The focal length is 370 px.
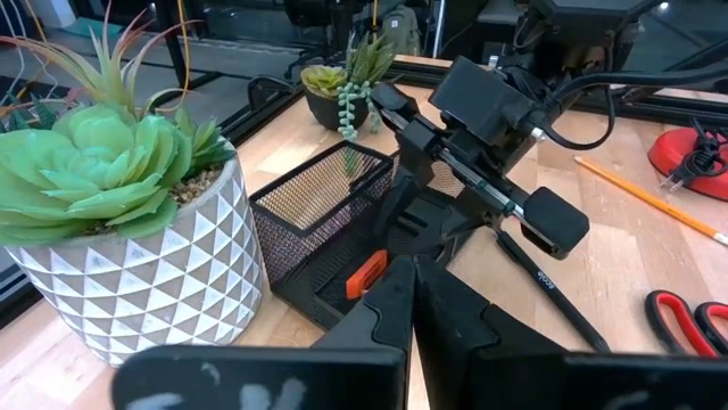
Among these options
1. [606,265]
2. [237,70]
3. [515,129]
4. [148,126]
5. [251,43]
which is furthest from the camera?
[251,43]

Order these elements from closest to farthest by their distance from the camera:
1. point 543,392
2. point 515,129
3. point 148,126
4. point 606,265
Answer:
point 543,392 → point 148,126 → point 515,129 → point 606,265

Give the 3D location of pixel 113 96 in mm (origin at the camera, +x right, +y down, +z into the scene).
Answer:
(-149, -66, 214)

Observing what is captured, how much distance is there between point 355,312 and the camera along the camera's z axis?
69mm

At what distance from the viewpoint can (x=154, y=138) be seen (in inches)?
7.47

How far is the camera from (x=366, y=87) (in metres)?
0.493

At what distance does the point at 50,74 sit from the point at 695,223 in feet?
13.039

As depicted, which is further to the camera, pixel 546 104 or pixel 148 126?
pixel 546 104

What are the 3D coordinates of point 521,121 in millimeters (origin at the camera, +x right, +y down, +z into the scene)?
(87, -50, 208)

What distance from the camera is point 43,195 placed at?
0.171 m

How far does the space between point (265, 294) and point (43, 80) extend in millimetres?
3667

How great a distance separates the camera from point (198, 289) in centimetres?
21.8

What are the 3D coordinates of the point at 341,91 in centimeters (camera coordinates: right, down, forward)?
(-3.4, -15.4, 48.4)

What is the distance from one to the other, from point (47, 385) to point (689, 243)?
0.549m

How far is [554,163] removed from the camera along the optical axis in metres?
0.471

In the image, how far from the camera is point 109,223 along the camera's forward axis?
0.569 feet

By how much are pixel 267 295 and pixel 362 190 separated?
0.390 feet

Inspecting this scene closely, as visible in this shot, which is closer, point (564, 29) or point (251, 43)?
point (564, 29)

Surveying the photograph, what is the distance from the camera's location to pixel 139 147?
0.624ft

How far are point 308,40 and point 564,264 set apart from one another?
3.532 meters

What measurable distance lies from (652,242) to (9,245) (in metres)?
0.481

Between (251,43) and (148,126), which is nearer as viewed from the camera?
(148,126)

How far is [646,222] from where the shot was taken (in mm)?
382
